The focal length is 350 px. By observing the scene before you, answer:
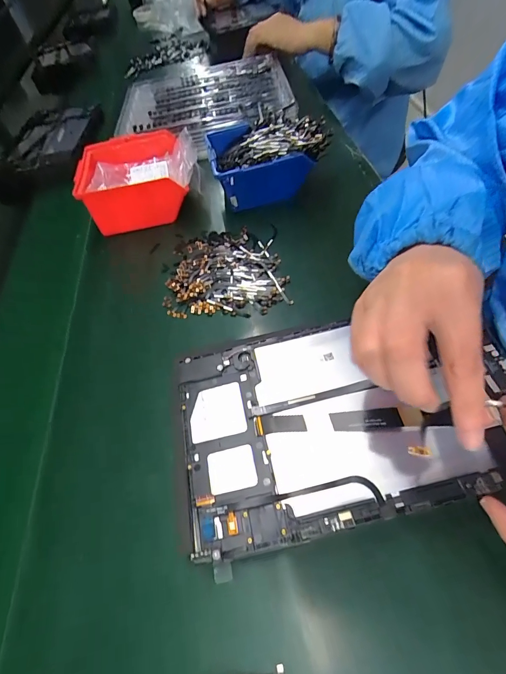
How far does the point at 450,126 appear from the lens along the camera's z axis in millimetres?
310

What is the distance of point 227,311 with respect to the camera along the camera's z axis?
0.36 metres

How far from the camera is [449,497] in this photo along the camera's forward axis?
8.38 inches

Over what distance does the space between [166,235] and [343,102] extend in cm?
50.4

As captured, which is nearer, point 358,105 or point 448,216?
point 448,216

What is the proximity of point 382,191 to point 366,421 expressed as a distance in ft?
0.57

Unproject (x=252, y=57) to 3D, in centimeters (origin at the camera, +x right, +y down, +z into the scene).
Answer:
(0.0, -44.5, 55.8)

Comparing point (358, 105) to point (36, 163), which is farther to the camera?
point (358, 105)

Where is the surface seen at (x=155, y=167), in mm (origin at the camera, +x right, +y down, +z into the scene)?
(-130, -227, 469)

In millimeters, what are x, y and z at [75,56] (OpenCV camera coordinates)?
(-408, -645, 806)

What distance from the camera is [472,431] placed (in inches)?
6.70

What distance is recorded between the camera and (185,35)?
778mm

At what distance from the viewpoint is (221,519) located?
22.7 cm

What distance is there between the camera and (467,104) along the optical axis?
11.31 inches

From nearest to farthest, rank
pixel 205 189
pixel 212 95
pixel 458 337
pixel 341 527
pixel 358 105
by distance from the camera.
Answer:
pixel 458 337 < pixel 341 527 < pixel 205 189 < pixel 212 95 < pixel 358 105

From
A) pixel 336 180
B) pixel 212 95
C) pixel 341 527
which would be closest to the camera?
pixel 341 527

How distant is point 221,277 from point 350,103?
0.53 metres

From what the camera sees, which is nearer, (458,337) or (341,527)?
(458,337)

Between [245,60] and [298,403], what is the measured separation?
0.57m

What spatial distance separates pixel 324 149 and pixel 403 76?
0.985ft

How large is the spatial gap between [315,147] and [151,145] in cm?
22.3

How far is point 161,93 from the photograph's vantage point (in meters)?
0.56

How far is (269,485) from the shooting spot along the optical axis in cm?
23.4
